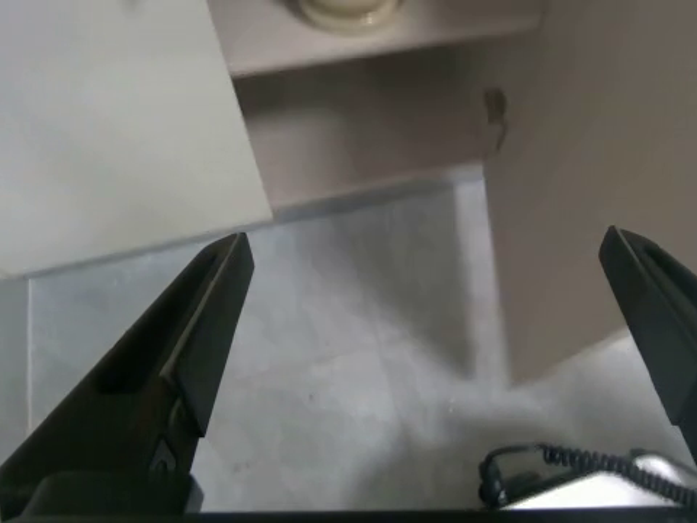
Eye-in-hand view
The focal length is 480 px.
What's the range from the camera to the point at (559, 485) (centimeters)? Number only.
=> 54.1
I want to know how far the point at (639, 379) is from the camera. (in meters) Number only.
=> 0.780
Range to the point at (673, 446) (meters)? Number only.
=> 0.729
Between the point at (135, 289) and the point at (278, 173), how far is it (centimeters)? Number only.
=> 31.6
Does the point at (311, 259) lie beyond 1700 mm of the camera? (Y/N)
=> N.
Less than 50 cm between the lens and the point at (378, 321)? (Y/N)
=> N.
